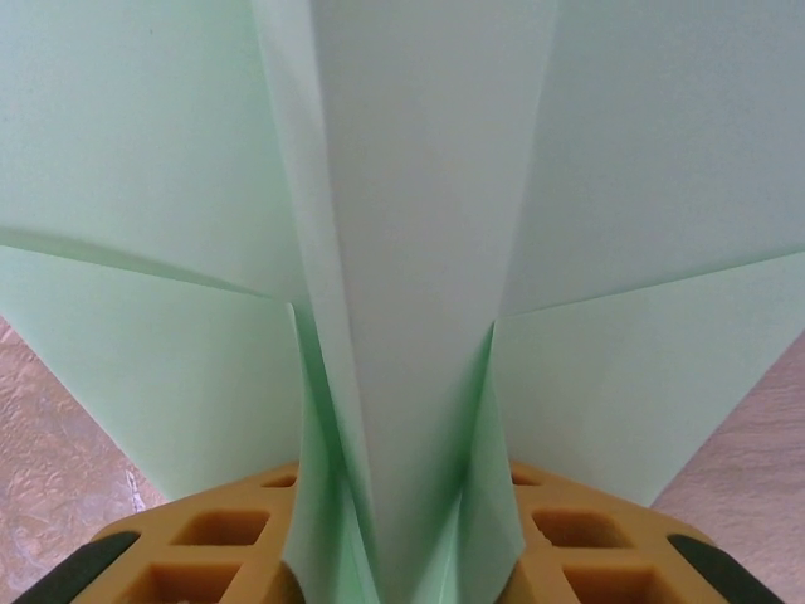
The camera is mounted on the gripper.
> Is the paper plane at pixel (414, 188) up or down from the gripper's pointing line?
up
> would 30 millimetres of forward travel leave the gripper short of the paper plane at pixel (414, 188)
nope
